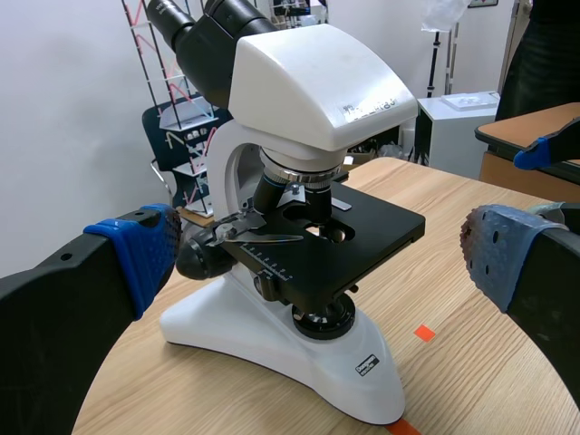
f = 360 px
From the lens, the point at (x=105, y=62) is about 4ft away.
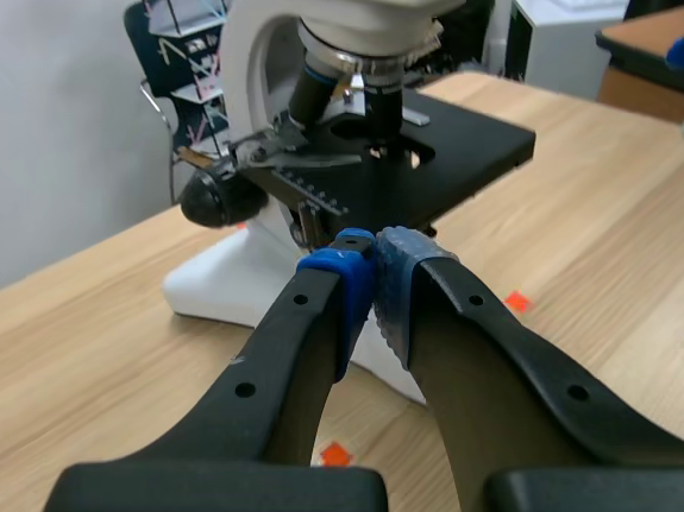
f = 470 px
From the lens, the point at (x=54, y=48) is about 4ft away.
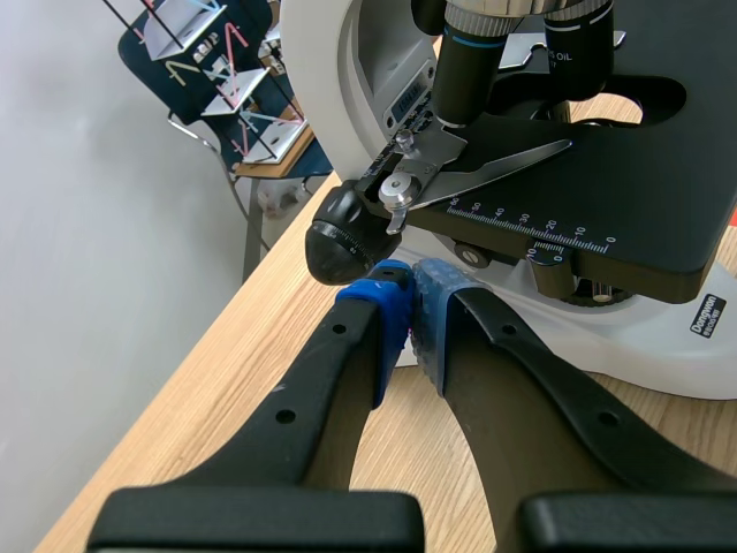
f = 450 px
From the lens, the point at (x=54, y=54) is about 3ft away.
